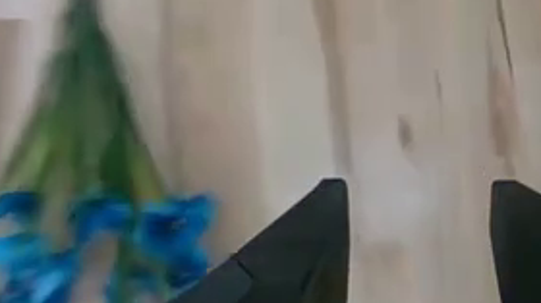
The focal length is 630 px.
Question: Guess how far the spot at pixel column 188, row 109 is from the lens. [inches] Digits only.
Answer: 15.3

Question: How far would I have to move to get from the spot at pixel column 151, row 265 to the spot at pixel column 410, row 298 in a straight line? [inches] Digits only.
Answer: 6.0

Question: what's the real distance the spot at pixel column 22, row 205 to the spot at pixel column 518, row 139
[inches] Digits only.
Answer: 11.7

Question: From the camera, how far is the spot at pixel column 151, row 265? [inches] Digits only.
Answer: 13.9

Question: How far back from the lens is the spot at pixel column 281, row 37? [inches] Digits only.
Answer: 15.7

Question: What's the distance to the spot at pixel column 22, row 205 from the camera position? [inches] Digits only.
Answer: 13.4

